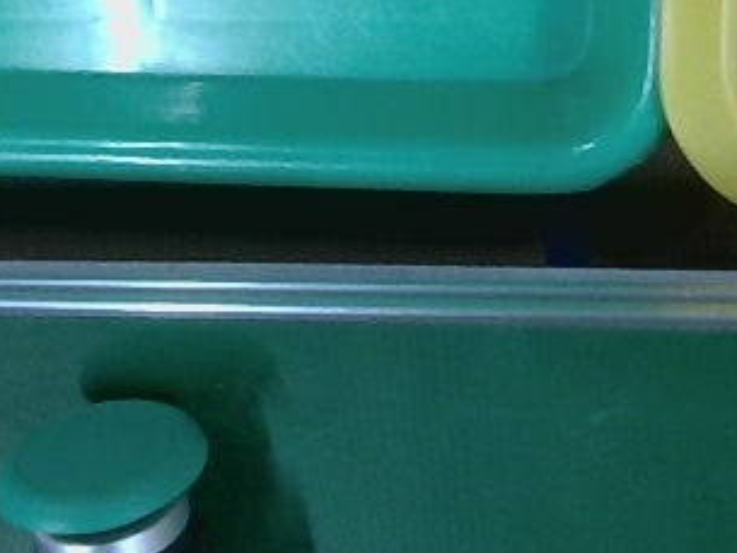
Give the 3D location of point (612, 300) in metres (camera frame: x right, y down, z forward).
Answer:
(0.045, 0.004, 0.206)

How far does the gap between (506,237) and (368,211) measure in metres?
0.04

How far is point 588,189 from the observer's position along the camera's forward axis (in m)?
0.24

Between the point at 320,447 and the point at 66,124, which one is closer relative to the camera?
the point at 320,447

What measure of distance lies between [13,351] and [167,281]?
3.3cm

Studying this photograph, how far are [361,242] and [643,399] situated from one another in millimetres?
98

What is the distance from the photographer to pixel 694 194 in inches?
10.18

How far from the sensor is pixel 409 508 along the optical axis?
22.1 cm

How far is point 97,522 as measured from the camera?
0.697ft

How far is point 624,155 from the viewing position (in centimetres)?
23.5

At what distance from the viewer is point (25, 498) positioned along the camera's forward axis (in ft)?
0.71

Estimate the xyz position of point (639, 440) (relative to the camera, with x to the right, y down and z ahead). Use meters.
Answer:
(0.050, 0.030, 0.206)

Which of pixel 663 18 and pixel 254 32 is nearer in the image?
pixel 663 18

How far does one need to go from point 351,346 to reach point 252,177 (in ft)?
0.20

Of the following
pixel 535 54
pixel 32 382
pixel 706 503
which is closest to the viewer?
pixel 706 503

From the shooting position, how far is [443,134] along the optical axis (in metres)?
0.25

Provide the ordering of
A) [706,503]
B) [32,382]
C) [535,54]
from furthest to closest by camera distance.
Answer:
[535,54] > [32,382] > [706,503]

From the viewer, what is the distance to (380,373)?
8.41 inches

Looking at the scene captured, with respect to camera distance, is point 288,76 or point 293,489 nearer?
point 293,489

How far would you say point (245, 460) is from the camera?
8.91 inches

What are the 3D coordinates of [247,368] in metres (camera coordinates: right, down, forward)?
(-0.023, 0.018, 0.220)

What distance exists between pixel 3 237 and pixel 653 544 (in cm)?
18.7

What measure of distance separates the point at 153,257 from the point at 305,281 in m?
0.08
